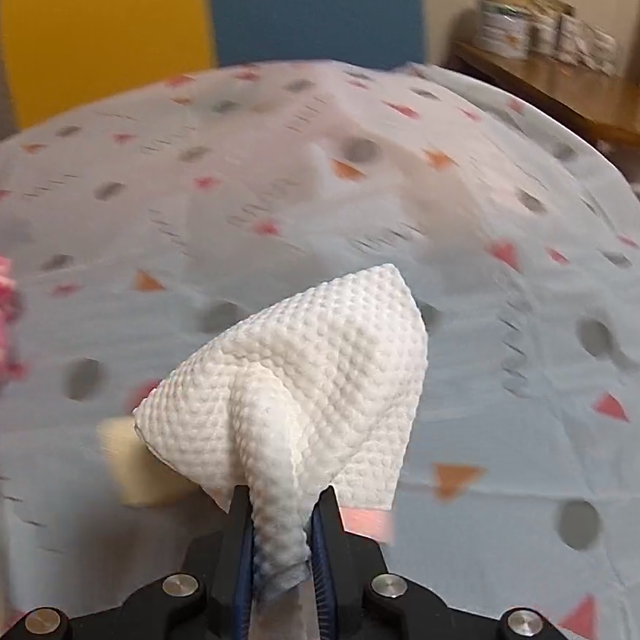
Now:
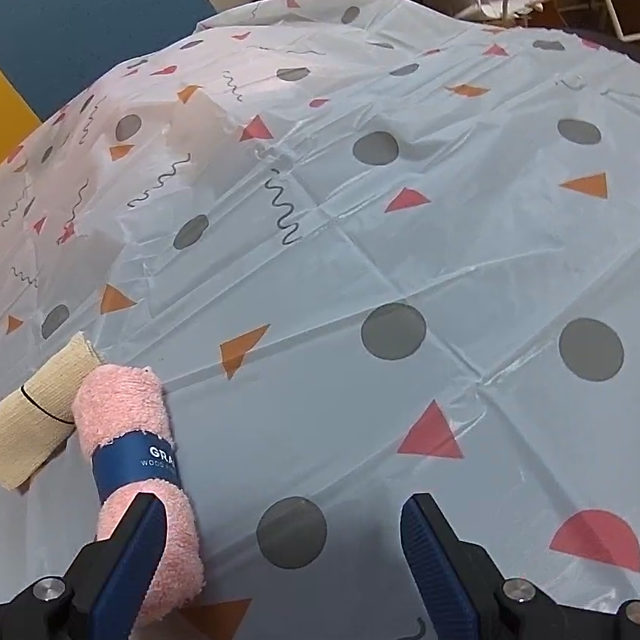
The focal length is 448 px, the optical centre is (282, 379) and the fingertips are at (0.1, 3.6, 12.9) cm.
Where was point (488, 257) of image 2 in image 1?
out of view
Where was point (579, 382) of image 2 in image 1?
out of view
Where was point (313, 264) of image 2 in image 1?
[529, 426]
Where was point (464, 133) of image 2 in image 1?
out of view
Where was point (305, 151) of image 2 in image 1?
[542, 304]
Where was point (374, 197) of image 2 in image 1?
[585, 386]
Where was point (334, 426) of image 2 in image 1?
[521, 588]
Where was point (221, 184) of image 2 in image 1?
[453, 284]
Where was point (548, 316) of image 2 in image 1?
out of view
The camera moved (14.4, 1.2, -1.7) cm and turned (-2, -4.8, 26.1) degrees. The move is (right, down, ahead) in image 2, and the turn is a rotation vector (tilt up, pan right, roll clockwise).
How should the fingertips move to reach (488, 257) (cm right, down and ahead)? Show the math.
Same point in image 1: out of view, so can't triangulate
Depth by eye ≈ 19.6 cm
Right of the camera ≈ 10.0 cm
Down from the camera ≈ -5.9 cm
From the fingertips = (right, down, depth) - fingertips = (10.0, -5.9, 19.6) - (0.1, 3.6, 12.9) = (9.9, -9.5, 6.7) cm
Would closing now pinch that exact spot? no
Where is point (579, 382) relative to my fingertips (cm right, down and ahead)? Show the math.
Same point in image 1: out of view, so can't triangulate
Depth by eye ≈ 15.4 cm
Right of the camera ≈ 12.1 cm
Down from the camera ≈ 0.1 cm
From the fingertips = (right, down, depth) - fingertips = (12.1, 0.1, 15.4) - (0.1, 3.6, 12.9) = (12.0, -3.5, 2.5) cm
Would closing now pinch that exact spot? no
